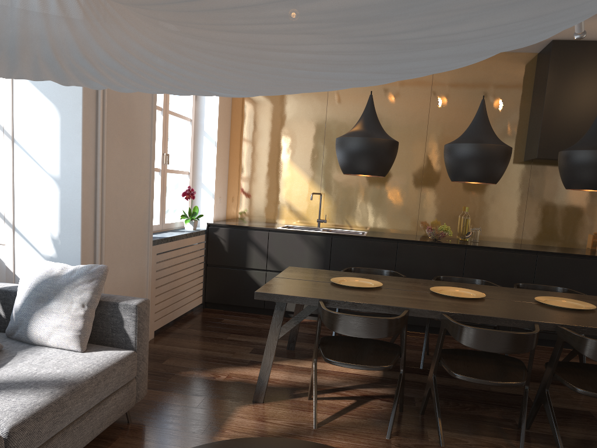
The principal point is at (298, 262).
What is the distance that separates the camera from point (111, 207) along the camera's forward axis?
3410 mm

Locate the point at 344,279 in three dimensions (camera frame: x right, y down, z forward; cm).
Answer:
(32, 11, 363)

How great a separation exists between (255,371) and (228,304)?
1.71 m

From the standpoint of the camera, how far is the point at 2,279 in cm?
323

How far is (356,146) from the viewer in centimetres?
321

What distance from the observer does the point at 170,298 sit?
177 inches

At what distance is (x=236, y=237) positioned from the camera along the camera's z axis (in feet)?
16.9

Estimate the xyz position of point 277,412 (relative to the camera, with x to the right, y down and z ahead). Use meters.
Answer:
(-0.12, 0.87, 3.01)

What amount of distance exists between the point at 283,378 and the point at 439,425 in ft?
3.76

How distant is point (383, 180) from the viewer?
18.1 feet

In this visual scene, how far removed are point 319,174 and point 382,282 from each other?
2.27 meters

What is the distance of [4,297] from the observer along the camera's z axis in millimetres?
2794

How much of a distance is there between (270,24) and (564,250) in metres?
5.13

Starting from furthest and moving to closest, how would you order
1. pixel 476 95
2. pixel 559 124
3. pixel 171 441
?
pixel 476 95, pixel 559 124, pixel 171 441

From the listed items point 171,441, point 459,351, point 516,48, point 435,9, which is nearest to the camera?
point 435,9

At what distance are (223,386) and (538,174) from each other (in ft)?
12.8

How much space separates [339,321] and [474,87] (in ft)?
12.0

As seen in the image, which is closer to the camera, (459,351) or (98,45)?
(98,45)

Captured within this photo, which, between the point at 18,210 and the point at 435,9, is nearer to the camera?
the point at 435,9

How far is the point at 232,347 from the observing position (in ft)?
13.6

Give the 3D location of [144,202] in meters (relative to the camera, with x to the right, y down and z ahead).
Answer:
(-1.15, -0.45, 3.86)

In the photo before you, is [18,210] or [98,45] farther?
[18,210]

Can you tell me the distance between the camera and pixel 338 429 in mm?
2851
